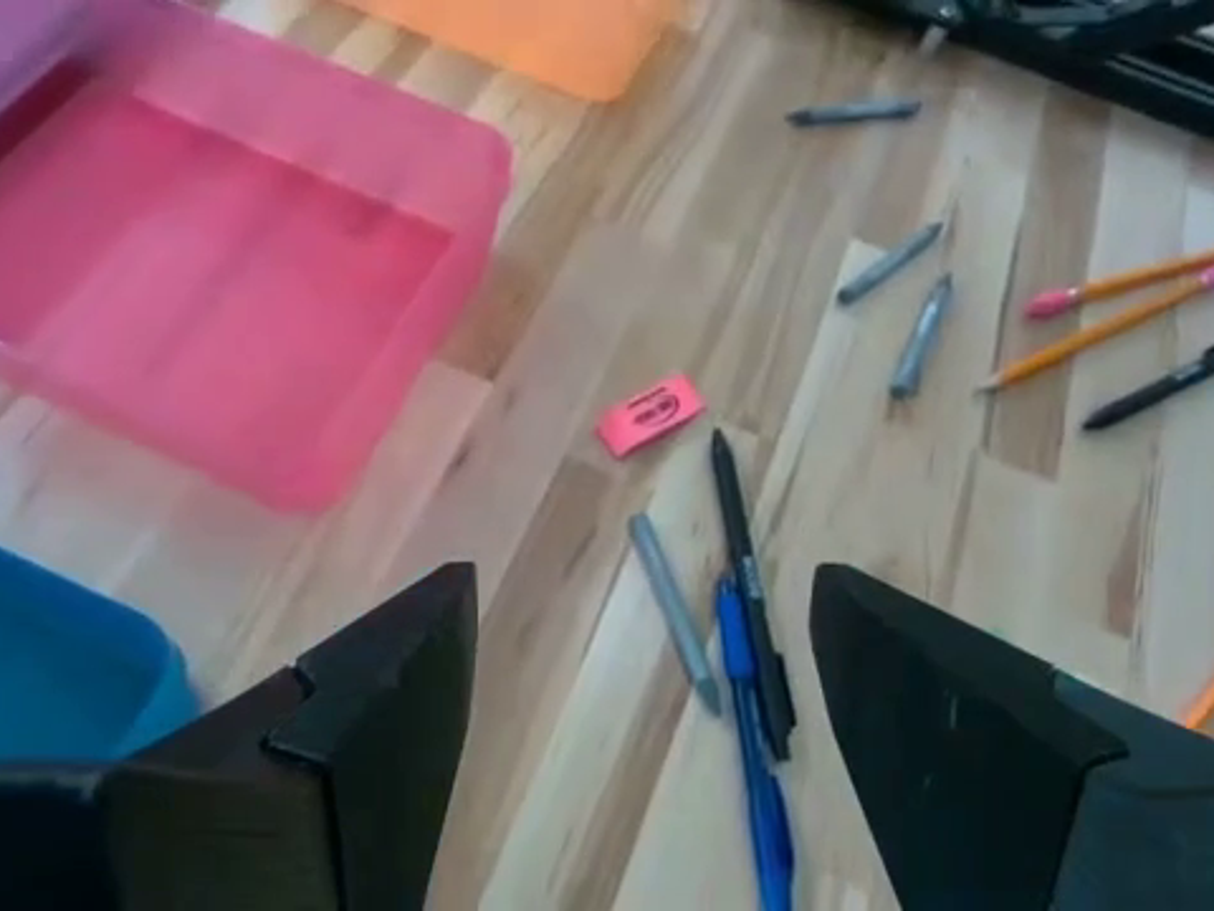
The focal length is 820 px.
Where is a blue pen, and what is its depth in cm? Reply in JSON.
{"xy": [767, 808], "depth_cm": 30.7}
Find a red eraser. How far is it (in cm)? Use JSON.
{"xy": [666, 406], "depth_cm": 38.2}
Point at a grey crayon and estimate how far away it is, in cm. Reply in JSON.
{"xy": [661, 578], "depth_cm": 34.4}
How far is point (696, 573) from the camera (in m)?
0.35
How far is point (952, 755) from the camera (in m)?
0.07
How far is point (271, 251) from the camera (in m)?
0.40
